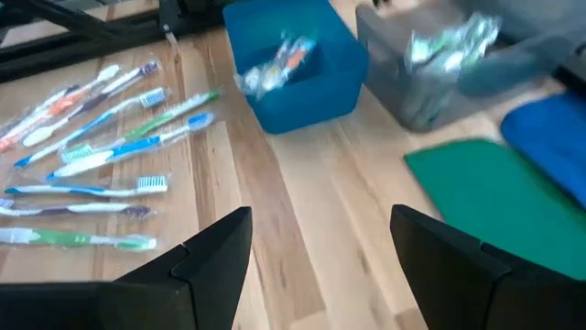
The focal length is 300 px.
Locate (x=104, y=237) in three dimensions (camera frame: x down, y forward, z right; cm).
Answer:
(6.8, 27.1, -18.0)

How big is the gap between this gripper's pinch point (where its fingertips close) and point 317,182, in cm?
17.3

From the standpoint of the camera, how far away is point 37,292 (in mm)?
34

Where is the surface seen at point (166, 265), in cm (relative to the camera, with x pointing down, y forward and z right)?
(2.1, 6.3, -2.8)

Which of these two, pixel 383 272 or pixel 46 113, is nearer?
pixel 383 272

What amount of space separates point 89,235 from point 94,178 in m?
0.068

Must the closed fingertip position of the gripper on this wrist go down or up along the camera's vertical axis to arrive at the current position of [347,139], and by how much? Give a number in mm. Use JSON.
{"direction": "up", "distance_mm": 44}

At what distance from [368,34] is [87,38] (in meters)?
0.440

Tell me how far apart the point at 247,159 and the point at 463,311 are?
0.854 feet

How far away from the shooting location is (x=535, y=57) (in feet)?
0.869

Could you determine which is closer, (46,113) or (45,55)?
(46,113)

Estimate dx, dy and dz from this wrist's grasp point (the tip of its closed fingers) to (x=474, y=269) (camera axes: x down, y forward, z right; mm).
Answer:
(4, -46, 28)

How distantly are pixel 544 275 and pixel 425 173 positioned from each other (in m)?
0.226

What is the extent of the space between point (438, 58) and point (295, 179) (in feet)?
0.530

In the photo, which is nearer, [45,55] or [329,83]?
[329,83]

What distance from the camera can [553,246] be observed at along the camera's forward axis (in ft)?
0.727

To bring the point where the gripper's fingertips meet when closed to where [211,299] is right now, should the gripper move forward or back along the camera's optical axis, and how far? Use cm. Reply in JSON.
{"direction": "back", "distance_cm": 4.2}

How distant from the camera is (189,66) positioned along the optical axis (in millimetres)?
418

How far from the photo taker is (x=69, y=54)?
1.461ft

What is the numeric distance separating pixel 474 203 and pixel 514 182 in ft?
0.139

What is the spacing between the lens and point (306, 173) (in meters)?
0.290

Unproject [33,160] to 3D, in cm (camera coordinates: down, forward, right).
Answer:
(-0.4, 33.9, -30.8)

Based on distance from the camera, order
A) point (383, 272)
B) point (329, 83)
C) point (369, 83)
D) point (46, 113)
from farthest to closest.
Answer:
1. point (46, 113)
2. point (369, 83)
3. point (329, 83)
4. point (383, 272)

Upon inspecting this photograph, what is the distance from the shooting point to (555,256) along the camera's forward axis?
0.217 metres

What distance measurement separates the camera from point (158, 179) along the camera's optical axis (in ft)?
0.967

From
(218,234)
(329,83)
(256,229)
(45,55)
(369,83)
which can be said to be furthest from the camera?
(45,55)

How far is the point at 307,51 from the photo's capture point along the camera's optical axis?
1.198 feet
